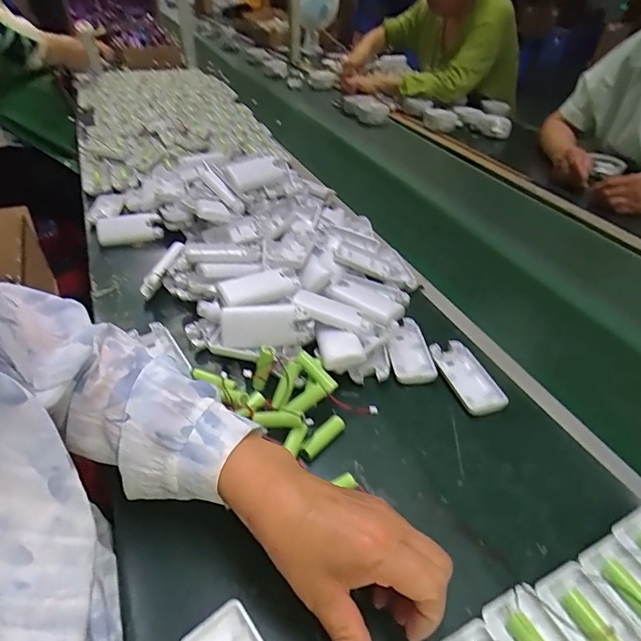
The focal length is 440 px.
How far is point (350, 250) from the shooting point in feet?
1.989

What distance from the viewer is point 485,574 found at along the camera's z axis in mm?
329

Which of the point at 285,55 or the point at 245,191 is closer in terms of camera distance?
the point at 245,191

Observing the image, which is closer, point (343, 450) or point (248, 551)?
point (248, 551)

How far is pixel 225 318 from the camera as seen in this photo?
1.535 ft

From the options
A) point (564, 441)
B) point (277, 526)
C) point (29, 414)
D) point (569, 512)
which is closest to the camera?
point (29, 414)

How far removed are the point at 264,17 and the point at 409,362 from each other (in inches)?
63.30

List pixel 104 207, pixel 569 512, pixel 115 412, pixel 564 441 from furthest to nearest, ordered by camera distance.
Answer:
1. pixel 104 207
2. pixel 564 441
3. pixel 569 512
4. pixel 115 412

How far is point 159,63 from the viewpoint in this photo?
1.279 meters

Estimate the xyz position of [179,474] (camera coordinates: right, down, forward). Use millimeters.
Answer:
(-99, 109, 309)

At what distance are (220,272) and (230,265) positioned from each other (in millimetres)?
18

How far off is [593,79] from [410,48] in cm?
58.2

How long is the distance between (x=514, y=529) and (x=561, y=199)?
2.326 ft

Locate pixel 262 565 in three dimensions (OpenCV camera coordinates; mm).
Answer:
(-44, 186, 332)

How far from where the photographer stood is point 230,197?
24.94 inches

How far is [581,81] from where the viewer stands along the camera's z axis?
1.336 meters

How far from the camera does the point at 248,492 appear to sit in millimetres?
288

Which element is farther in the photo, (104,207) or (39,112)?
(39,112)

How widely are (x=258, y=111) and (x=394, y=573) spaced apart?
1052mm

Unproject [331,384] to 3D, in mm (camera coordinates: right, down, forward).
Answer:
(11, 64, 433)

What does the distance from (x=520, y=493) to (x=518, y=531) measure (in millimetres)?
37

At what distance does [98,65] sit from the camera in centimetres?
123.8

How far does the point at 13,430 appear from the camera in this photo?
0.234m
